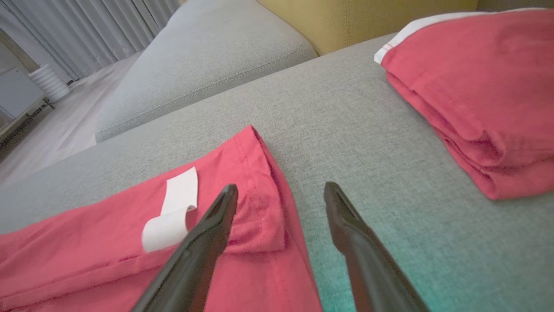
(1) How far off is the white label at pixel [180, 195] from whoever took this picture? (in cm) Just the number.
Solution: 14.3
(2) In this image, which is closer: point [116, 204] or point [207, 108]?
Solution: point [116, 204]
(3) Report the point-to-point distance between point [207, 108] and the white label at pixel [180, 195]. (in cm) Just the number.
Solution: 16.4
